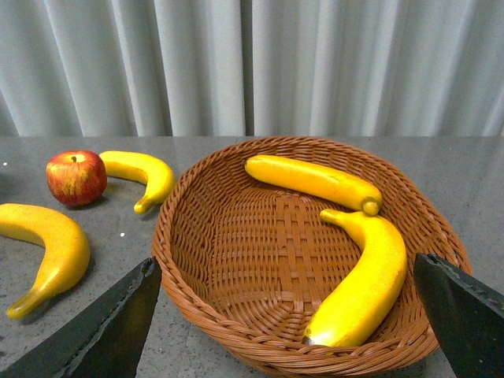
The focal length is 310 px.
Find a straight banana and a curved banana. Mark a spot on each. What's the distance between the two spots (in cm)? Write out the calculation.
Straight banana: pixel (314, 180), depth ≈ 38.4 cm
Curved banana: pixel (365, 279), depth ≈ 24.1 cm
Difference in the image plane ≈ 8.3 cm
Depth difference = 38.4 - 24.1 = 14.3 cm
Distance = √(difference in the image plane² + depth difference²) = √(8.3² + 14.3²) = 16.5 cm
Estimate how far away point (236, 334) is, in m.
0.182
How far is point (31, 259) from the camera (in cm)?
33.3
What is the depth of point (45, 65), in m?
0.632
